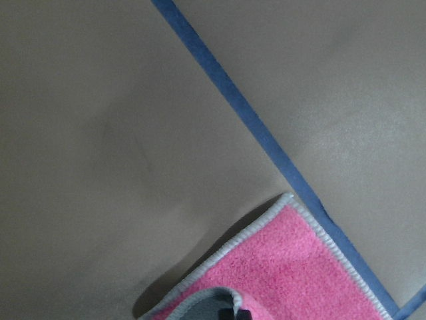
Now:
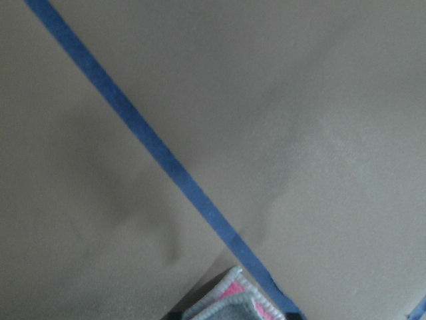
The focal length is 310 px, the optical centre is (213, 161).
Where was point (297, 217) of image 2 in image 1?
[348, 147]
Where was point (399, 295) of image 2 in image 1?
out of view
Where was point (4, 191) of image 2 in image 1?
[78, 105]
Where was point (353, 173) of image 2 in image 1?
[404, 107]
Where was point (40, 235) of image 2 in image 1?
[109, 148]
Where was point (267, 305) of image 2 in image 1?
[318, 229]
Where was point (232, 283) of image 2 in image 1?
[285, 205]
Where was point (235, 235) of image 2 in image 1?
[287, 161]
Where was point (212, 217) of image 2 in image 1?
[267, 142]
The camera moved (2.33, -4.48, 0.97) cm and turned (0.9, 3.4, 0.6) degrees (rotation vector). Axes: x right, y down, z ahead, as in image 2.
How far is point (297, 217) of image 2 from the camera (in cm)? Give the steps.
Same point in image 1: (348, 147)
Lens distortion: small
With the camera's turn undone = (348, 147) rotated by (-0.9, -3.4, -0.6) degrees = (326, 151)
Parallax in y = 151 - 217 = -66 px
Pixels from centre = 151 - 161 = -10 px
Depth = (focal length * move down - pixels from centre * move ahead) / parallax = (310 * (-4.48) - (-10) * 0.97) / (-66) = (-1388.8 - (-9.7)) / (-66) = -1379.1 / (-66) = 20.9 cm
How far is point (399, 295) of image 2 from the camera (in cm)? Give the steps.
Same point in image 1: out of view, so can't triangulate
Depth by eye: about 23.1 cm
